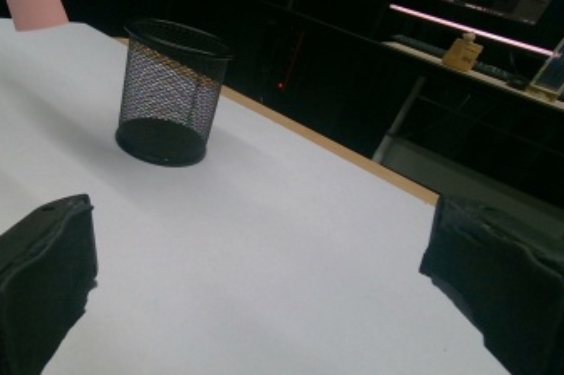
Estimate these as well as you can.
what is distance of the cup seen at (166, 91) to the camera
(Unit: centimeters) Tell me briefly.
Answer:
Roughly 27.5cm from the viewpoint.
What does the cup seen at (166, 91) measure lengthwise (centimeters)? Answer in a sentence.
Answer:
It measures roughly 12.6cm.
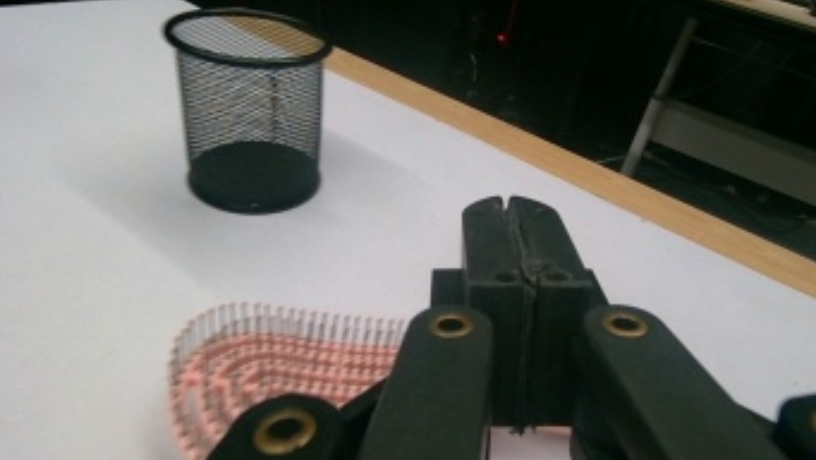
what is distance of the cup seen at (247, 109) to the camera
(Unit: centimeters) Tell me briefly.
Answer:
Roughly 28.1cm from the viewpoint.
